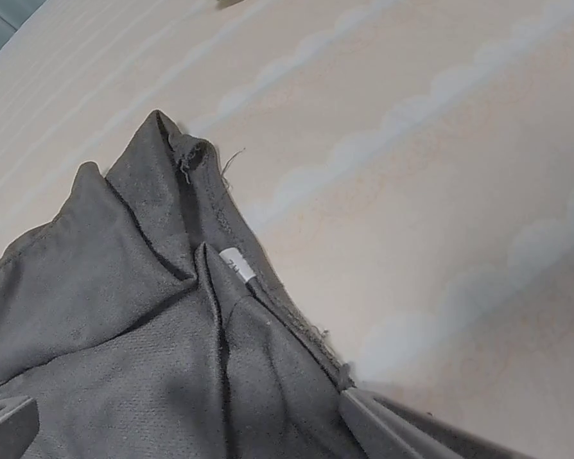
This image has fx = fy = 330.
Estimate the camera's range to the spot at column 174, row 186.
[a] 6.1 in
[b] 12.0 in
a
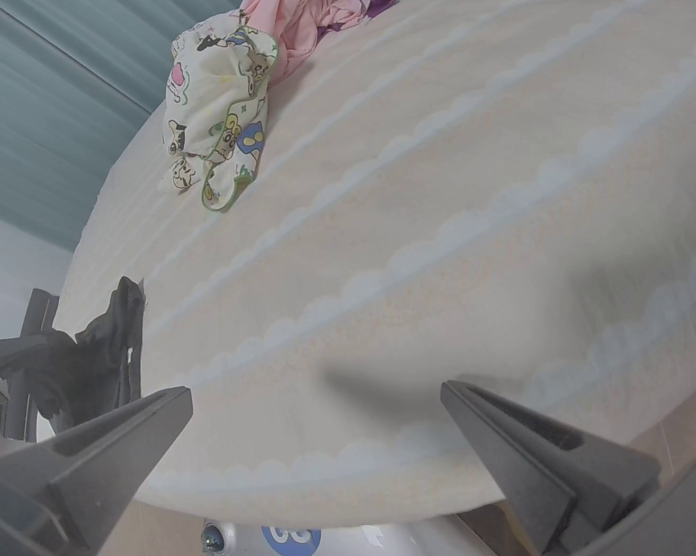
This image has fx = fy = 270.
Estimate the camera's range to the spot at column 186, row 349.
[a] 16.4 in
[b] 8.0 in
b
